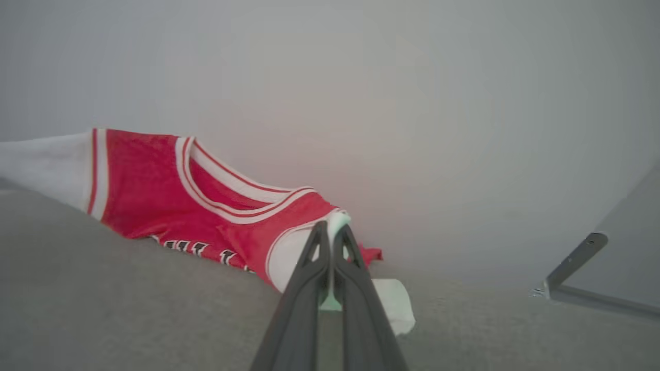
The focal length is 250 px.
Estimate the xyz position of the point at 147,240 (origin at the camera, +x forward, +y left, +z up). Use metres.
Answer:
(0.280, 0.201, -0.063)

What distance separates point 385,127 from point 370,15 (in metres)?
0.118

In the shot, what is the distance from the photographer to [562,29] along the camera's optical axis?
0.197 metres

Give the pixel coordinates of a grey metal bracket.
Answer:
[572,268]

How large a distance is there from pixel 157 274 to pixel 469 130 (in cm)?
35.7

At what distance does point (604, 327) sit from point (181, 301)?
1.258 feet

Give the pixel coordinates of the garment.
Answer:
(170, 196)

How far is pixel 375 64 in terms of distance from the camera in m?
0.258

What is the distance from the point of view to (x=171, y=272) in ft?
0.807

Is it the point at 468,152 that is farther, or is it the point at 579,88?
the point at 468,152

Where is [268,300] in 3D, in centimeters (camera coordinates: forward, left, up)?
(22.4, 5.2, -10.3)

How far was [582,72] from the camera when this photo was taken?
212mm

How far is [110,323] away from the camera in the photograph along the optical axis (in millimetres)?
204

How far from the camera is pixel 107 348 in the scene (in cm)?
18.9

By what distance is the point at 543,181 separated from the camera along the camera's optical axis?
0.961ft

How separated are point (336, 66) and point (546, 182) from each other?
0.280m

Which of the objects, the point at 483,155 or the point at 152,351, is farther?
the point at 483,155

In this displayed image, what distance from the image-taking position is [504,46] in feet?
0.713
